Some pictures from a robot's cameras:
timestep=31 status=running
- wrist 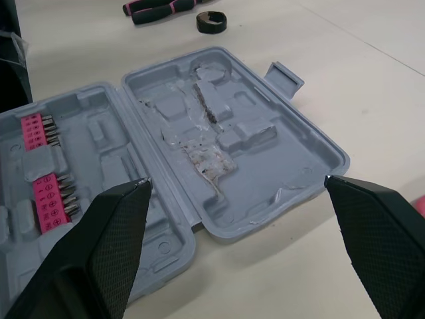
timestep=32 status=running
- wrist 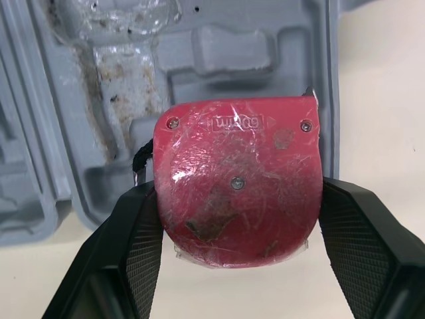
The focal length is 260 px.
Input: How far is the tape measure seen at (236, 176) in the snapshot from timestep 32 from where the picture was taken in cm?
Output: ~8.6 centimetres.
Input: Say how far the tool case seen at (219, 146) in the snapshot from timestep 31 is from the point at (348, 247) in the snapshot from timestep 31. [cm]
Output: ~14.6 centimetres.
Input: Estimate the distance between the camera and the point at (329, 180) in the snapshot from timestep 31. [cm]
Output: ~9.8 centimetres.
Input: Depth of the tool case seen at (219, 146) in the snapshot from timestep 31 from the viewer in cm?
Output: ~22.1 centimetres.
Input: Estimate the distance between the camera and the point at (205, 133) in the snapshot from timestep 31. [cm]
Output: ~23.2 centimetres.
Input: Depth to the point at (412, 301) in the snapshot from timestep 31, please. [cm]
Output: ~6.0 centimetres.
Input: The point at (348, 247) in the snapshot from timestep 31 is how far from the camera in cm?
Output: ~8.8 centimetres.
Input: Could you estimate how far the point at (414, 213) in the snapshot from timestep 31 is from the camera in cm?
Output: ~6.6 centimetres.
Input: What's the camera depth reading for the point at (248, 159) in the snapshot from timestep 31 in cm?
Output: ~21.3 centimetres.
